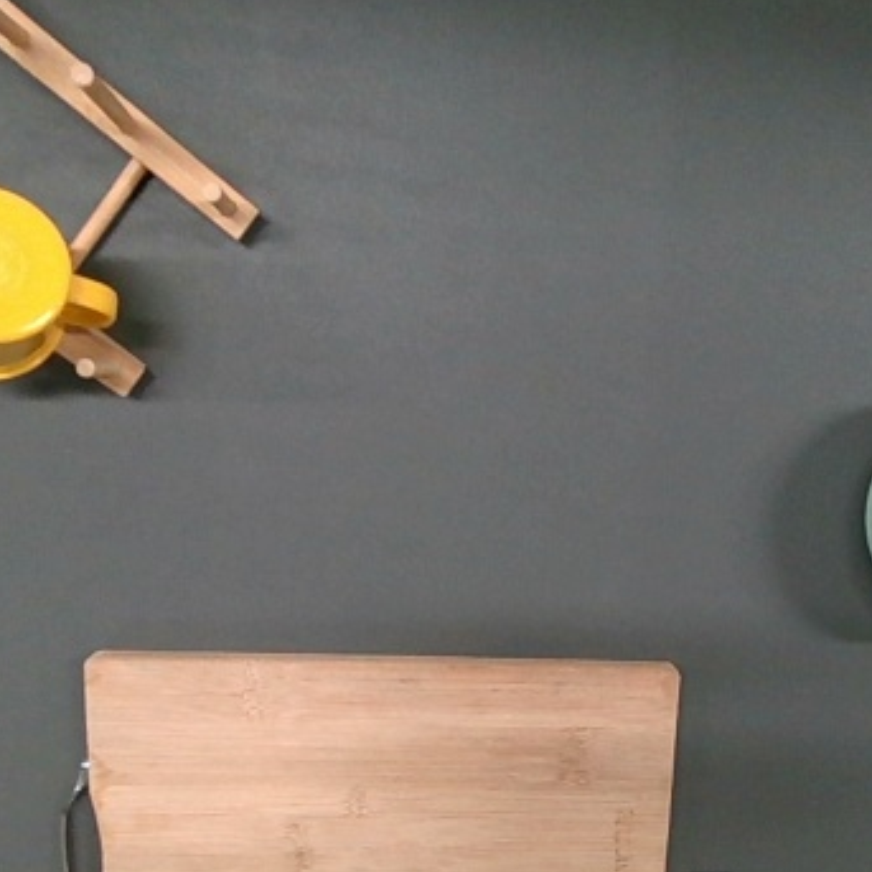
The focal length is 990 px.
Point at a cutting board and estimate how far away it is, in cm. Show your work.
Position in the image: (364, 850)
Edges: (103, 846), (665, 852)
Size in pixels = √((665 - 103)² + (852 - 846)²) = 562 px
Physical size ≈ 32.3 cm
Distance = focal length × physical size / size in pixels = 990 × 32.3 / 562 = 56.9 cm
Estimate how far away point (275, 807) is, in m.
0.560
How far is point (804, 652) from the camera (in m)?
0.567
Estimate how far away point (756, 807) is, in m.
0.584
